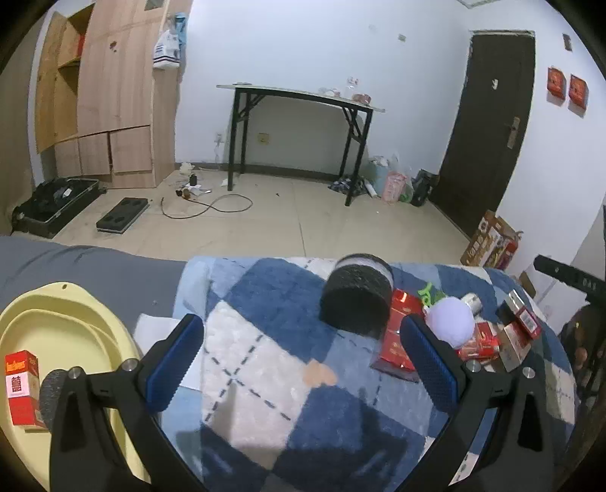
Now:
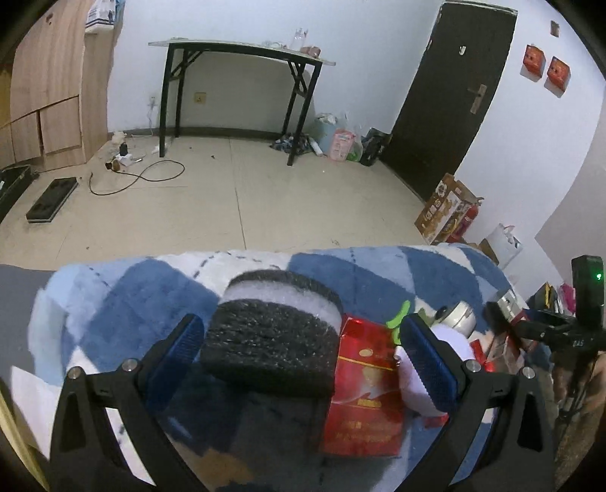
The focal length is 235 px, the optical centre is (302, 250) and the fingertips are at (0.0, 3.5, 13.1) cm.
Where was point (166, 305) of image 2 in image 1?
[290, 280]
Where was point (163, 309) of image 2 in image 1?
[288, 282]
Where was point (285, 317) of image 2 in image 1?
[369, 271]
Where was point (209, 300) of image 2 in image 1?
[316, 280]
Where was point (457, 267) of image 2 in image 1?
[478, 279]
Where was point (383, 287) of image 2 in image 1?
[419, 283]
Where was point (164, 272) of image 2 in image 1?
[285, 264]
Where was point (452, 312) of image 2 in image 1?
[463, 297]
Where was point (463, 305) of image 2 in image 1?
[471, 294]
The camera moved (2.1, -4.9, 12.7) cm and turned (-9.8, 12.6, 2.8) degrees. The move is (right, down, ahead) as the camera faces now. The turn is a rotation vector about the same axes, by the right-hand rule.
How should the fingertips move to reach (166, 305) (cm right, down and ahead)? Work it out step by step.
In image 1: (290, 280)
Lens distortion: too large to triangulate
Depth ≈ 14.5 cm
Right of the camera ≈ -9.8 cm
Down from the camera ≈ 3.9 cm
Offset = (right, down, depth) − fingertips = (-9.8, 3.9, 14.5) − (0.0, 3.5, 13.1) = (-9.8, 0.4, 1.4) cm
Between the fingers? no
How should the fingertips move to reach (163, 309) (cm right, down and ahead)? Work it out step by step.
In image 1: (288, 282)
Lens distortion: too large to triangulate
Depth ≈ 14.2 cm
Right of the camera ≈ -9.9 cm
Down from the camera ≈ 4.2 cm
Offset = (right, down, depth) − fingertips = (-9.9, 4.2, 14.2) − (0.0, 3.5, 13.1) = (-9.9, 0.7, 1.1) cm
Between the fingers? no
